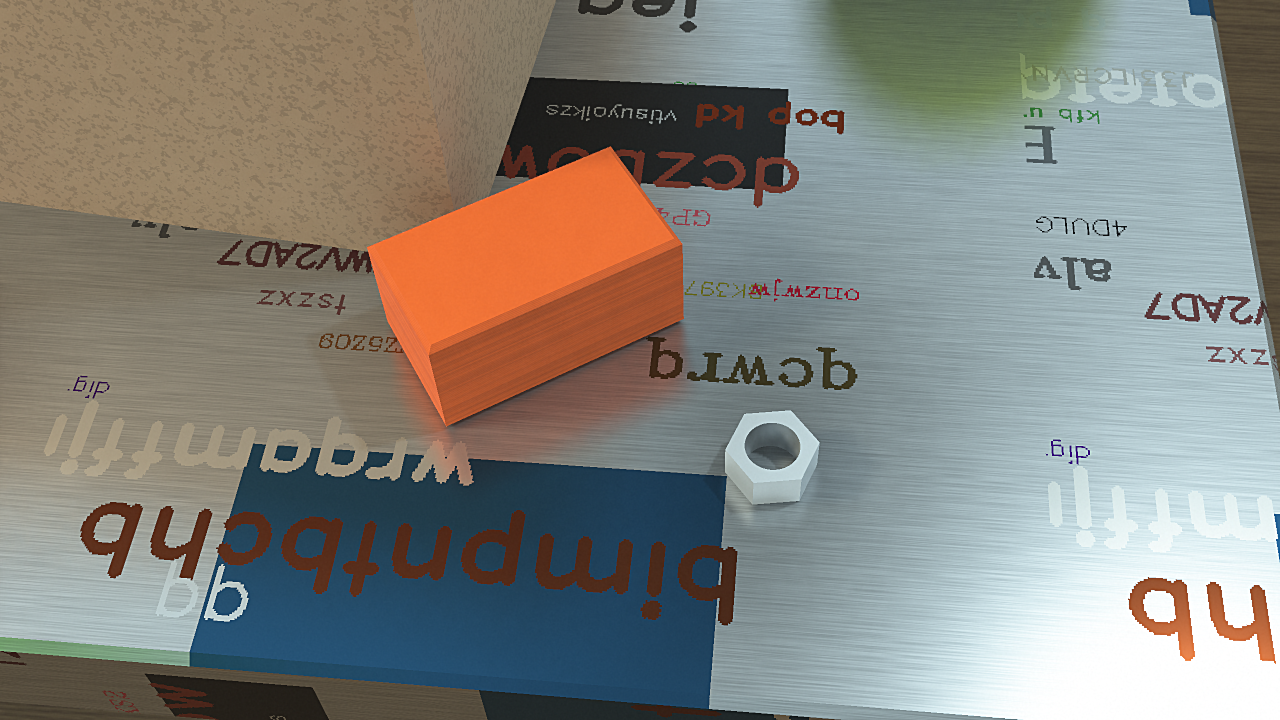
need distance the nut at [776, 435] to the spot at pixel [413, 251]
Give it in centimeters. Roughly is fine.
8
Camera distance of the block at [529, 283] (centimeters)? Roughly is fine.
30
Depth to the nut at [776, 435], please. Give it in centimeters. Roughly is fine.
30
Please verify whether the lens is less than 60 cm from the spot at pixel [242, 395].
yep
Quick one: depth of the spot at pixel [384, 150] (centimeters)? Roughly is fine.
31
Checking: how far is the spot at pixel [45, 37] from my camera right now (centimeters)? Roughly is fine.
30
